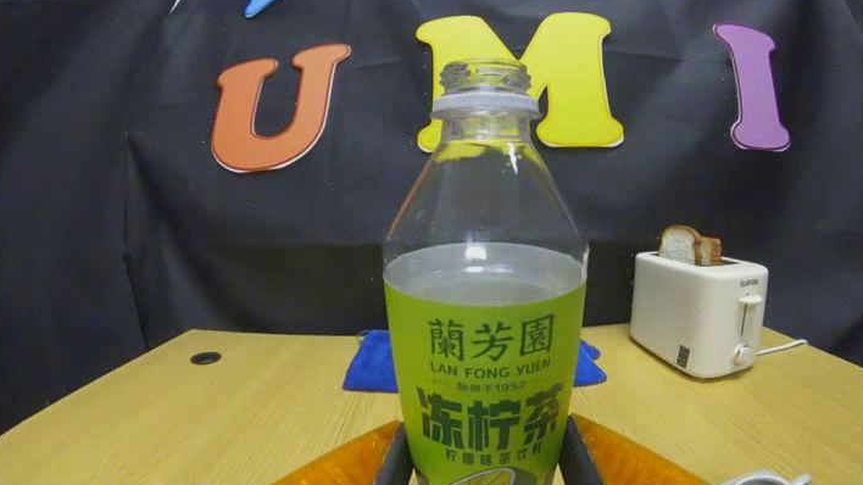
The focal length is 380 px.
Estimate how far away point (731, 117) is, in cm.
54.5
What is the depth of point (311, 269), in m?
0.60
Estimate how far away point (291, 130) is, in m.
0.58
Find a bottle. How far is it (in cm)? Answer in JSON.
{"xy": [486, 356], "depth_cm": 9.2}
